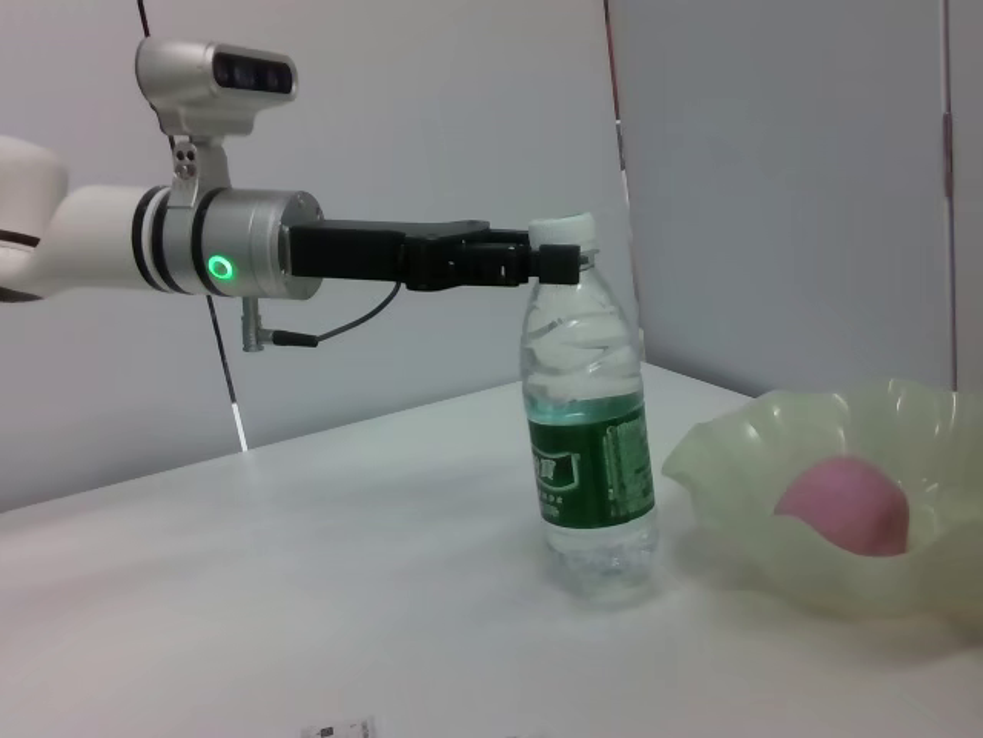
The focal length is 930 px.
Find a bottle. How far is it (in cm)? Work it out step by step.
Position in the image: (581, 368)
Edges: (564, 219), (606, 597)
Apparent size = √((606 - 564)² + (597 - 219)²) = 380 px
Real size ≈ 18.8 cm
Distance from the camera = focal length × real size / apparent size = 930 × 18.8 / 380 = 46.0 cm
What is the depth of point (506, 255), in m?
0.435
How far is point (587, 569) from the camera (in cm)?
46.3
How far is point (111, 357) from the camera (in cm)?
78.8
